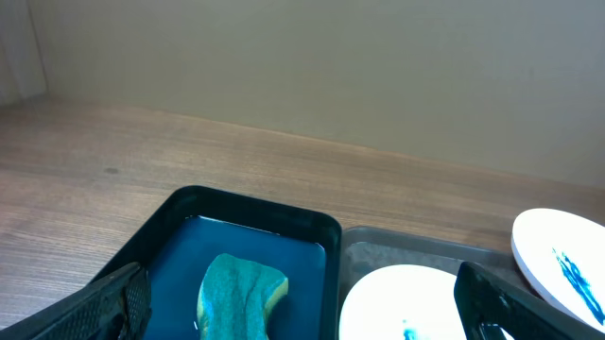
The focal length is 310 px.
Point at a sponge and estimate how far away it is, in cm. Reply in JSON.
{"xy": [241, 295], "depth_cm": 24.3}
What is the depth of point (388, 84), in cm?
55.1
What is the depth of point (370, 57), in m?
0.528
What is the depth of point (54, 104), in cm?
55.1
